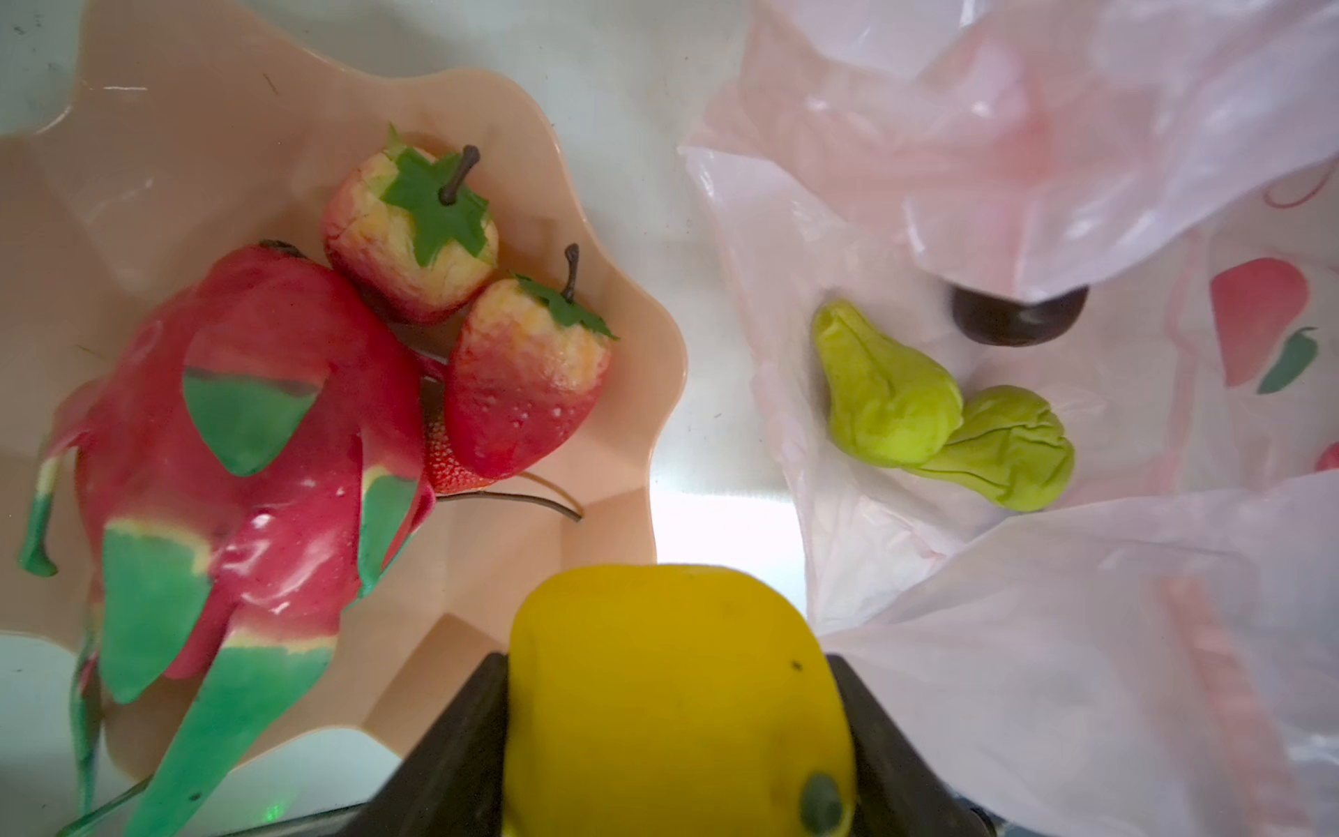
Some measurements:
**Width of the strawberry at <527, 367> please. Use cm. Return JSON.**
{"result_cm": 6.5}

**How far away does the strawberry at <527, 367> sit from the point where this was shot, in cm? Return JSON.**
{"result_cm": 15.8}

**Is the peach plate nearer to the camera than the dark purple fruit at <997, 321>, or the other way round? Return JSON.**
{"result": "peach plate"}

